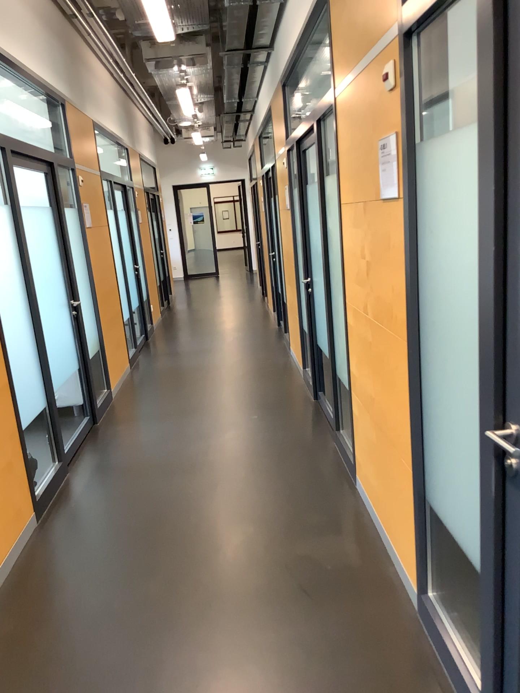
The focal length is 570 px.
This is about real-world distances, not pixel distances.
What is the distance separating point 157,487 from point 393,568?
61.3 inches

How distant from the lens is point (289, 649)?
210 centimetres

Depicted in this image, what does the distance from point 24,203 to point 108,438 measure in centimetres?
181

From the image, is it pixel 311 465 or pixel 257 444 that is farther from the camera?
pixel 257 444

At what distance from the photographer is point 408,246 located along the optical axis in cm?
194

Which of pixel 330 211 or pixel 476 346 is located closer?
pixel 476 346

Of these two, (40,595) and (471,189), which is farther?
(40,595)

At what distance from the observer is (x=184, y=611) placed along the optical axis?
2350 millimetres

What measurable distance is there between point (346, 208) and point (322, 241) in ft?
4.77

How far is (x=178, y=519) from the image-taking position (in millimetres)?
3078

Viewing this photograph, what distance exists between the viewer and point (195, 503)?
3.24 metres

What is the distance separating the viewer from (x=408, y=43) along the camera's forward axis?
176 centimetres

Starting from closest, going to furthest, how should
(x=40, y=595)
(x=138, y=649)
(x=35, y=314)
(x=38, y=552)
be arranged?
1. (x=138, y=649)
2. (x=40, y=595)
3. (x=38, y=552)
4. (x=35, y=314)

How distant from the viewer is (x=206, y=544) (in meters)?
2.83

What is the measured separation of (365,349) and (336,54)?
4.16 feet

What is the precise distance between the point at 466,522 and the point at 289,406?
10.1 ft

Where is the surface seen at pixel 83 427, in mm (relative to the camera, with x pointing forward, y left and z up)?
(4348, 1324, -673)

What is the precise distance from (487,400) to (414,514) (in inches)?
41.1

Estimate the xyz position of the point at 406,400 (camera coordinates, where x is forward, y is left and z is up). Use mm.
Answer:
(2143, -550, -231)

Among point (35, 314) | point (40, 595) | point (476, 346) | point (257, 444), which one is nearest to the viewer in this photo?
point (476, 346)

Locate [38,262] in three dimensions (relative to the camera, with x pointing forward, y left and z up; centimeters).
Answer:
(364, 140, 48)

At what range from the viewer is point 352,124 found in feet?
7.97

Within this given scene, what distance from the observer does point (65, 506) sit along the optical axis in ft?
10.8
